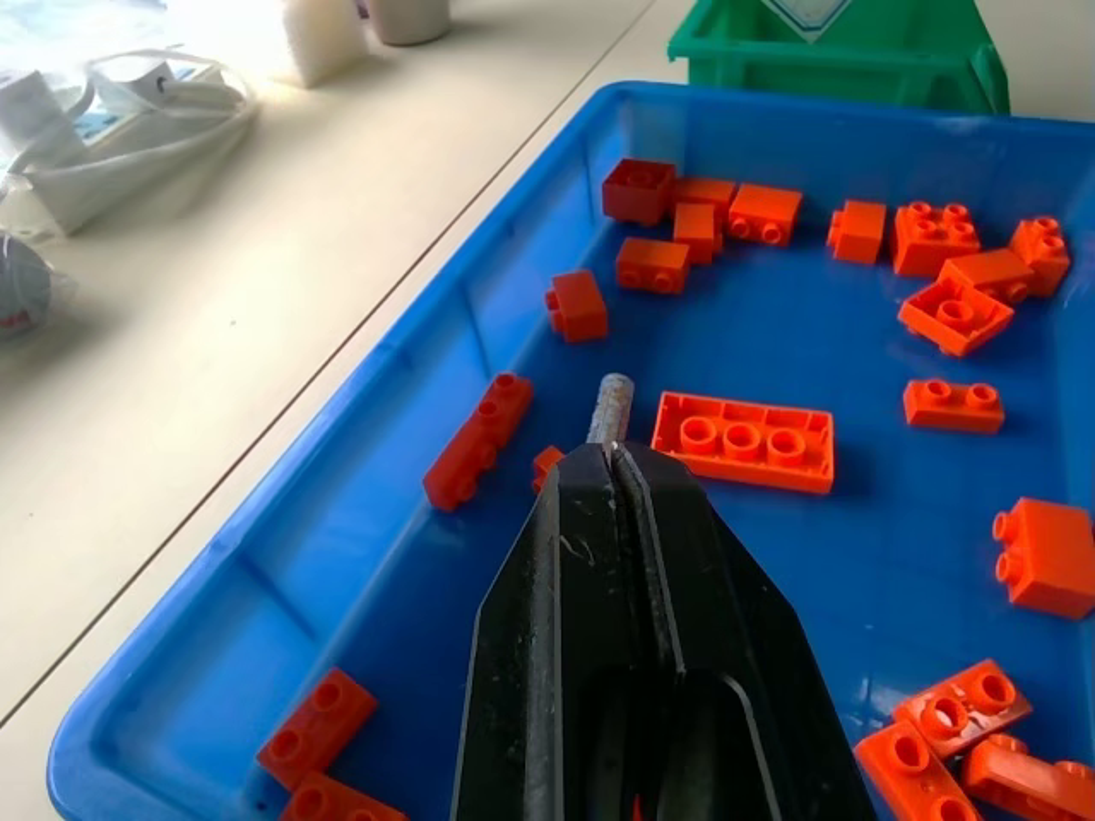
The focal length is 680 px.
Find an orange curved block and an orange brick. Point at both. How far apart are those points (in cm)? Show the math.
Orange curved block: at (955, 714), depth ≈ 16.5 cm
Orange brick: at (945, 406), depth ≈ 23.1 cm
Gap in the image plane ≈ 8.6 cm
Depth gap = 23.1 - 16.5 = 6.6 cm
Distance = sqrt(gap in the image plane^2 + depth gap^2) = sqrt(8.6^2 + 6.6^2) = 10.8 cm
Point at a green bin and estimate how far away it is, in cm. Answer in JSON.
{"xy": [921, 72], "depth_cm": 29.0}
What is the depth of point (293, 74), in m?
0.490
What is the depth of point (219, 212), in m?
0.386
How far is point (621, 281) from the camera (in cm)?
29.8
